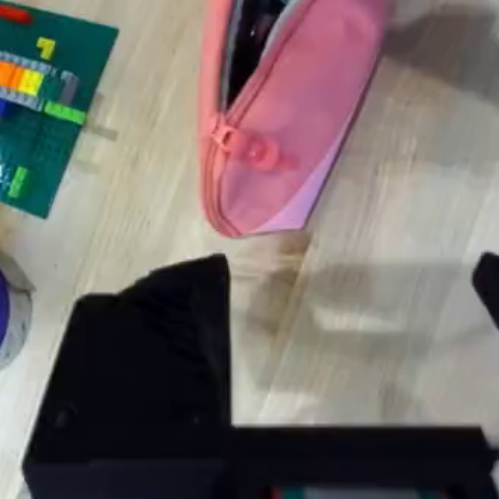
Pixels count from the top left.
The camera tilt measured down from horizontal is 74 degrees.
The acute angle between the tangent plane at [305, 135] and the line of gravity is 27 degrees.
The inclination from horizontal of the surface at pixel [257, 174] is 74 degrees.
